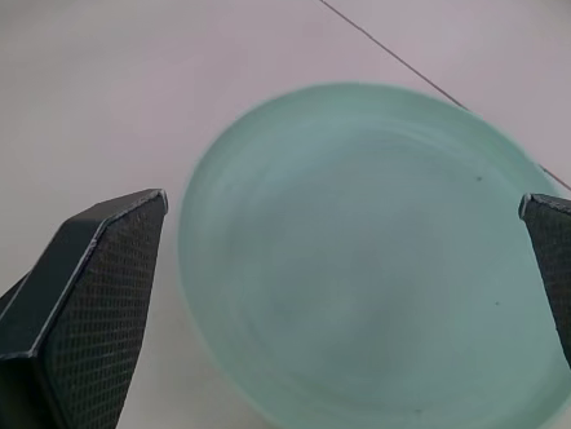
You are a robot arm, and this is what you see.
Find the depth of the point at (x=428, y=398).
22 cm.
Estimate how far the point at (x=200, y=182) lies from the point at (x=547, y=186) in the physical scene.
19 cm.
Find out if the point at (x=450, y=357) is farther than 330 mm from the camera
Nope.
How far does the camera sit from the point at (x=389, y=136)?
30 cm.
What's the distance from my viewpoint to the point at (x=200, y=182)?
26 cm.
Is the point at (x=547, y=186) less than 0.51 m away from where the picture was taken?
Yep.
